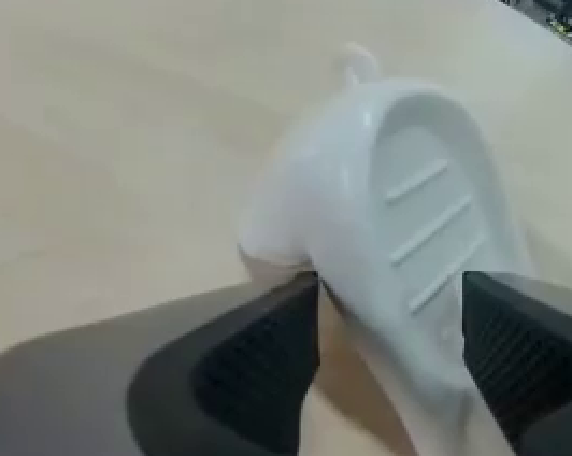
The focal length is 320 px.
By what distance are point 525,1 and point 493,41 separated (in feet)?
17.597

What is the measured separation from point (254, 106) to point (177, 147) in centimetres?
5.7

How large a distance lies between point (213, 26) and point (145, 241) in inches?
7.52

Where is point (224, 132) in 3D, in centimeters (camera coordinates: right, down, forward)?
(-3.7, -5.3, 18.7)

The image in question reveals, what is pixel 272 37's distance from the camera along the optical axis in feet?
0.812

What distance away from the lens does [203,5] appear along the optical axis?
0.832 ft

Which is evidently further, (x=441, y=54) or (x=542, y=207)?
(x=441, y=54)

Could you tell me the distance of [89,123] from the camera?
0.564 feet

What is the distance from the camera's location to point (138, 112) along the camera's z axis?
182 millimetres

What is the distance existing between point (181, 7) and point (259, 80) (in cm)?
11.9

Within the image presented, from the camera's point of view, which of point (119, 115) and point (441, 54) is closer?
point (119, 115)

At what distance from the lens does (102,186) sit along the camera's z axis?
0.156m

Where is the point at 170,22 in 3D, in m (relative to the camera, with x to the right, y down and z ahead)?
(-0.104, -0.157, 0.232)

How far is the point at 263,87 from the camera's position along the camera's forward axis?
0.213 m

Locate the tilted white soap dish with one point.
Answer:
(411, 218)

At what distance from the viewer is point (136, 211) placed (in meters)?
0.154

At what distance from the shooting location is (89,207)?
0.494ft
